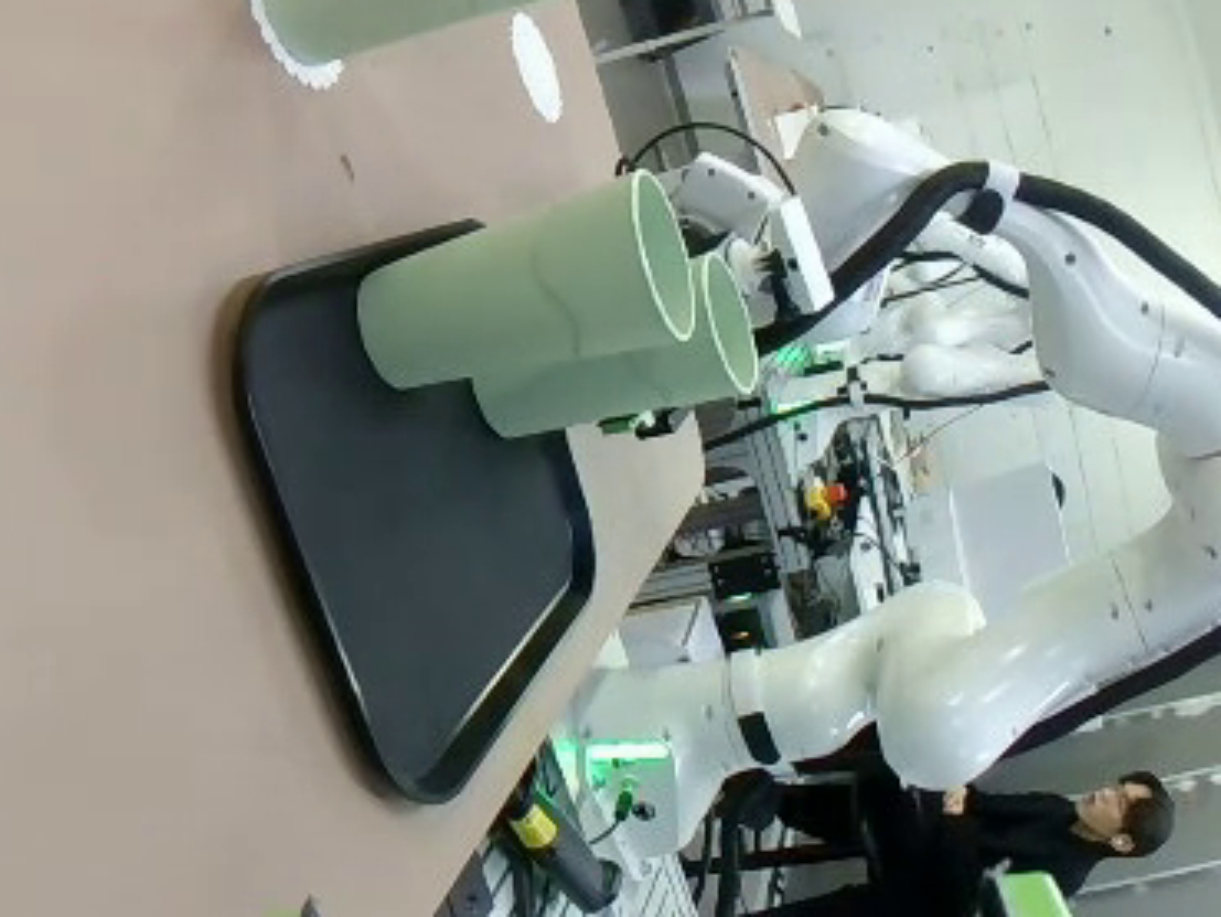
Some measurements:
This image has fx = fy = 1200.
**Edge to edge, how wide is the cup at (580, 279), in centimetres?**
About 7.1cm.

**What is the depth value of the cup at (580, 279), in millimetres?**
About 550mm.

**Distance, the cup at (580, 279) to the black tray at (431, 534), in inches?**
About 6.6in.

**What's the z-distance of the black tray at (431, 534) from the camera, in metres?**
About 0.630m.

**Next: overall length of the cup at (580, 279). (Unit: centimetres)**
About 17.0cm.

